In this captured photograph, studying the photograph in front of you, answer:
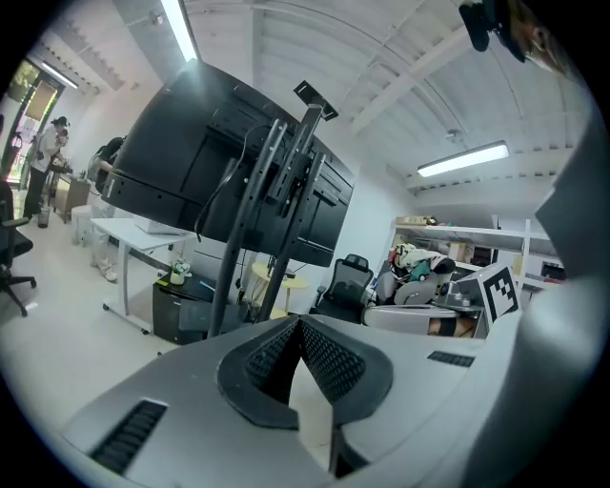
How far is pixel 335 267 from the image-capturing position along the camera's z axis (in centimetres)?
196.7

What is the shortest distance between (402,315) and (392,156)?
116.72 inches

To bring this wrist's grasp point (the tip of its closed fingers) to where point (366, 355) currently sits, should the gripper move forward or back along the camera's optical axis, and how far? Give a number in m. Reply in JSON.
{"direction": "back", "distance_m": 0.058}

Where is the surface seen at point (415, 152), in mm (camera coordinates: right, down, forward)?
(1822, -1425, 1784)

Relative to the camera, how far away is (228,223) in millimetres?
502

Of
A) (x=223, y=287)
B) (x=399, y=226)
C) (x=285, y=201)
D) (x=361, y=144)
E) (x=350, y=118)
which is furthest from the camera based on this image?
(x=399, y=226)

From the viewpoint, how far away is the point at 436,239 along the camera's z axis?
2.159 metres

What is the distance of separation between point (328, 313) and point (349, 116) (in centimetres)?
267.1

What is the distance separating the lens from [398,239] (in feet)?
7.860

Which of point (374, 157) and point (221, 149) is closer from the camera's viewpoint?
point (221, 149)

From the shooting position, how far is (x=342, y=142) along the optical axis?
187.0cm

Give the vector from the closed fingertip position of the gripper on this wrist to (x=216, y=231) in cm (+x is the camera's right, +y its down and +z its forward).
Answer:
(-32.5, -8.7, 37.4)

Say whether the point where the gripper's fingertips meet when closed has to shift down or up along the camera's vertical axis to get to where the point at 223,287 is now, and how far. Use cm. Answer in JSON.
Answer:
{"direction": "down", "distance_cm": 11.1}

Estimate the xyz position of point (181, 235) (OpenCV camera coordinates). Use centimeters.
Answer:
(-111.6, -4.0, 109.5)

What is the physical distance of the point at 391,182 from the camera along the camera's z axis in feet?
7.965

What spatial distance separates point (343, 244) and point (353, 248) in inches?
8.46

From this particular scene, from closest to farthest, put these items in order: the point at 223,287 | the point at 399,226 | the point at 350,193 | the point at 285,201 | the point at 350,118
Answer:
1. the point at 223,287
2. the point at 285,201
3. the point at 350,193
4. the point at 350,118
5. the point at 399,226

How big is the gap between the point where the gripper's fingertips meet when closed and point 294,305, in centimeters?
196.0

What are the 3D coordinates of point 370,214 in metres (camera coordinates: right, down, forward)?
(1.119, -0.423, 2.260)

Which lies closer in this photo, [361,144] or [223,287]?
[223,287]

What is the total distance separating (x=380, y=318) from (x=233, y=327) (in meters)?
0.689

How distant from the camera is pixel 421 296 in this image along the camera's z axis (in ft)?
1.619

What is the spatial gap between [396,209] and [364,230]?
1005 millimetres

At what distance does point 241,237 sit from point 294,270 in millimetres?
1292

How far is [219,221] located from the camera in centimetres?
48.5

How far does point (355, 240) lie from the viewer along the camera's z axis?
217.7 cm

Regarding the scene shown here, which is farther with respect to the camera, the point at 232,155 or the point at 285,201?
the point at 285,201
